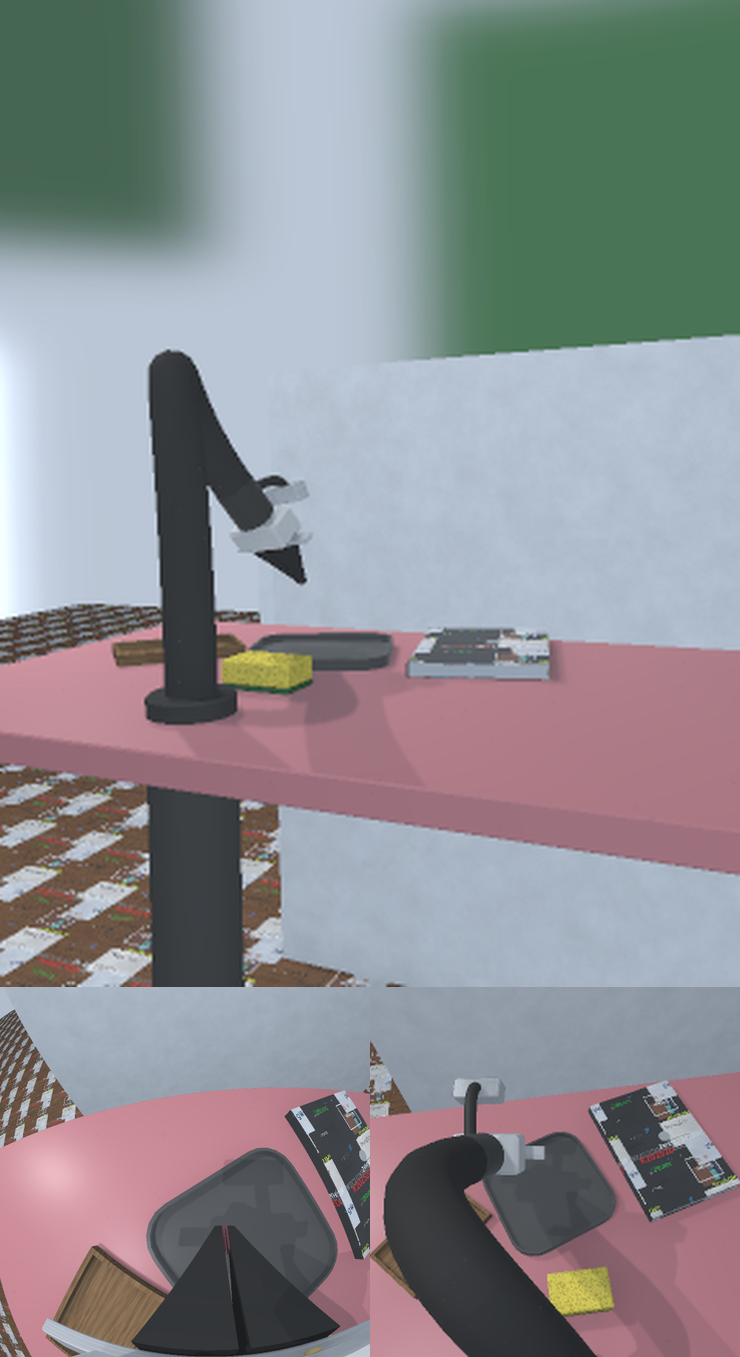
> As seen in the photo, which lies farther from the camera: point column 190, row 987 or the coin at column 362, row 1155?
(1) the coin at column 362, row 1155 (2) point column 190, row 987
(2) point column 190, row 987
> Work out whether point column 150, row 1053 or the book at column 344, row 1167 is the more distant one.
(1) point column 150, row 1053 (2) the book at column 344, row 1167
(1) point column 150, row 1053
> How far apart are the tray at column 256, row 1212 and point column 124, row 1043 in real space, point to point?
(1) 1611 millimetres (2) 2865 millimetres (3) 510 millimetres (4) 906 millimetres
(3) 510 millimetres
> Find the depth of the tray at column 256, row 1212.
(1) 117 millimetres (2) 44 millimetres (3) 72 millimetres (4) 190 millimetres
(4) 190 millimetres
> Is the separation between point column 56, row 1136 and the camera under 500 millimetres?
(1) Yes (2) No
(1) Yes
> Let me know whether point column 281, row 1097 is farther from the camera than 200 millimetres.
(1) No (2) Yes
(2) Yes
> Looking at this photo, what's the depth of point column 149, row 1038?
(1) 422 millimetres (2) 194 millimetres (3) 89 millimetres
(1) 422 millimetres
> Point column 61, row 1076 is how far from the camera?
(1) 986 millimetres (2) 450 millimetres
(2) 450 millimetres
